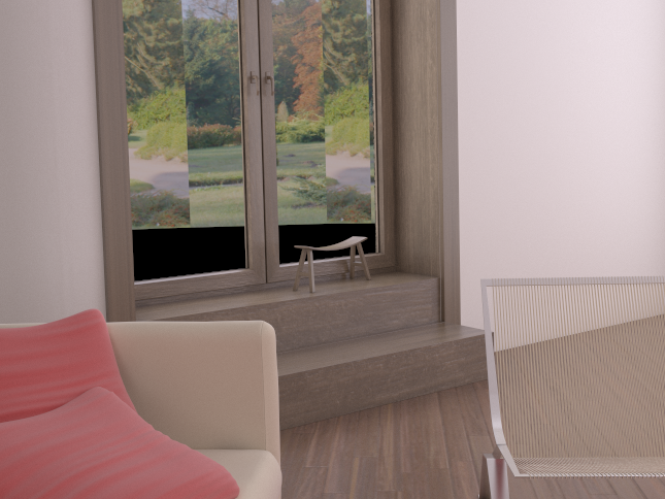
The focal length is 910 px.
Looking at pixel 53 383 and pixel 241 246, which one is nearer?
pixel 53 383

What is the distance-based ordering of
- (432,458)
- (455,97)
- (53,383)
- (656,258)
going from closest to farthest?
1. (53,383)
2. (432,458)
3. (455,97)
4. (656,258)

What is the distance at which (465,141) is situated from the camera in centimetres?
505

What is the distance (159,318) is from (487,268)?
2.03m

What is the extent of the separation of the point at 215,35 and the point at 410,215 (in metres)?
1.50

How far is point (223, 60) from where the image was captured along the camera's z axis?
14.9ft

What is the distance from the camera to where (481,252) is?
5.19 meters

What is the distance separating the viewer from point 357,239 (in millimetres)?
4975

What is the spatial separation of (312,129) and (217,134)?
585 millimetres

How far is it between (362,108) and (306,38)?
52 centimetres

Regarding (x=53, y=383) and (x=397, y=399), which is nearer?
(x=53, y=383)

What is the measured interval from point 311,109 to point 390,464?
2090 mm

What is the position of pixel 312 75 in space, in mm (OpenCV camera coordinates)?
(-104, -928, 4856)

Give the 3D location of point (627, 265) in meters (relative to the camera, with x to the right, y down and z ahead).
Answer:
(1.94, 0.10, 6.00)

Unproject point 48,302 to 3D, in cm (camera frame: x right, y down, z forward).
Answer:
(-116, 22, 378)

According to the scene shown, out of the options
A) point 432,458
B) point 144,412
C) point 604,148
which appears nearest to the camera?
point 144,412

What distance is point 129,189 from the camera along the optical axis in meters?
3.87

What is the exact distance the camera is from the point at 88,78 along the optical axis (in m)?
3.75

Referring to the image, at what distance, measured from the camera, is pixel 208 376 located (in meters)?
2.47

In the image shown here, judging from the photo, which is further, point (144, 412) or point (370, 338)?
point (370, 338)

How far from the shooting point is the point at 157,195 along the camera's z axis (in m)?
4.38

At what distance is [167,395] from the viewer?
8.16 feet

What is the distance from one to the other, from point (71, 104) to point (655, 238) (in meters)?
4.10
